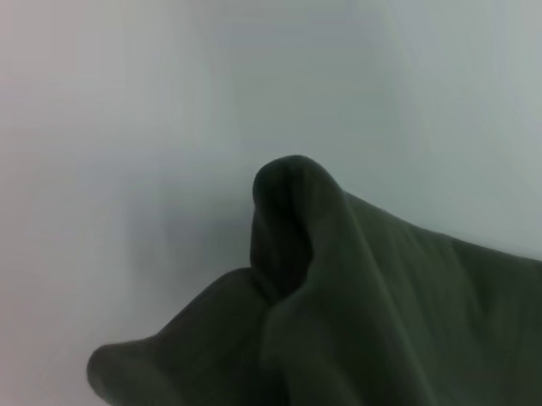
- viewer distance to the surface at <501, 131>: 41cm
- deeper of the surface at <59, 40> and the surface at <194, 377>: the surface at <59, 40>
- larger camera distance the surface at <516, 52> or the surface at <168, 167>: the surface at <516, 52>
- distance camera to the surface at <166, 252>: 29cm
